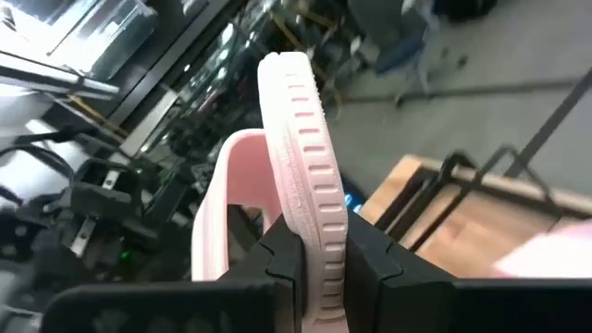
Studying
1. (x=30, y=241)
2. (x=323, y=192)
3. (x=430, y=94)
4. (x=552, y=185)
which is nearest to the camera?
(x=323, y=192)

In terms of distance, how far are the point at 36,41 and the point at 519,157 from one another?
382.9 centimetres

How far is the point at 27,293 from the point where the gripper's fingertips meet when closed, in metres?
0.266

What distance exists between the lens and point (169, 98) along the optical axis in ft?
15.069

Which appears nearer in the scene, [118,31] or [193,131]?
[118,31]

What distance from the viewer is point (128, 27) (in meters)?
3.579

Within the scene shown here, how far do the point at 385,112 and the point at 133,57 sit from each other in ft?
11.863

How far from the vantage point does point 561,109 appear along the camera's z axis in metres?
1.522

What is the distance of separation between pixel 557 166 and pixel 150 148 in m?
4.667

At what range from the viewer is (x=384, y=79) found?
366.7 cm

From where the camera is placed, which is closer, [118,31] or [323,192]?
[323,192]

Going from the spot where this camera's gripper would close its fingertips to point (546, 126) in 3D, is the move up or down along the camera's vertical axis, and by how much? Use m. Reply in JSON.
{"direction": "up", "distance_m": 0.208}

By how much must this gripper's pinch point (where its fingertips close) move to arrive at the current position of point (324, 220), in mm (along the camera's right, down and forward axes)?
(-2, -3, -27)

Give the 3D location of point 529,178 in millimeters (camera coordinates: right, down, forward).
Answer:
(1104, 69, 1398)

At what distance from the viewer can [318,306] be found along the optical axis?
86 millimetres

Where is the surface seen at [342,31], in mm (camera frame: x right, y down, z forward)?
(712, -1930, 4412)

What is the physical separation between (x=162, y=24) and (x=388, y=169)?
12.578 ft

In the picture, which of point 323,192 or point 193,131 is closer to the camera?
point 323,192

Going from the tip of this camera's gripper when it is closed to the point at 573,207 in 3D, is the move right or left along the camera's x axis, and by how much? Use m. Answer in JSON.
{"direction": "right", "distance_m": 0.361}

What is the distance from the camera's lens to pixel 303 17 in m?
4.394

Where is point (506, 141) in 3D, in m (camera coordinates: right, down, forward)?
(1.176, -0.124, 1.655)

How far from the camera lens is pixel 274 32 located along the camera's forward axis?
14.672 feet

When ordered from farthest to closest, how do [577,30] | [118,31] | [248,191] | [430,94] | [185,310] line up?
[118,31] > [430,94] > [577,30] > [248,191] > [185,310]

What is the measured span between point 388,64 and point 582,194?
1734mm

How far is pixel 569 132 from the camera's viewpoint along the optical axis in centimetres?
140.9

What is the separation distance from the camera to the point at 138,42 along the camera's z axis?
13.423 feet

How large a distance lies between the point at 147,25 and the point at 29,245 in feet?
14.908
